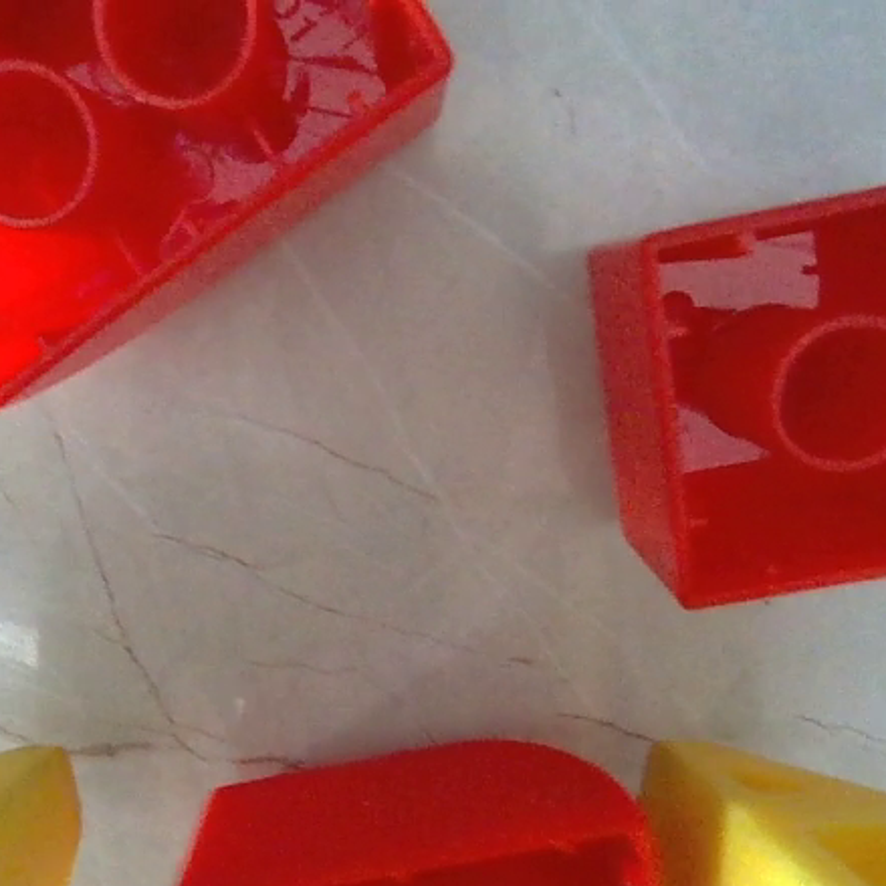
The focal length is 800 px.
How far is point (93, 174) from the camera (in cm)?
6.3
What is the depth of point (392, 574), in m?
0.093
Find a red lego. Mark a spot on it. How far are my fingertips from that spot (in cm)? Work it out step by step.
Where the fingertips would meet: pixel (356, 786), depth ≈ 9.3 cm
Red lego: pixel (834, 453), depth ≈ 6.4 cm
Forward = object depth - fingertip depth = 6.4 - 9.3 = -2.9 cm
Right of the fingertips ≈ 3.9 cm
Down from the fingertips ≈ -3.8 cm
Straight-line distance = sqrt(forward^2 + right^2 + down^2) = sqrt((-2.9)^2 + 3.9^2 + (-3.8)^2) = 6.2 cm
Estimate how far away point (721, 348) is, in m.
0.075
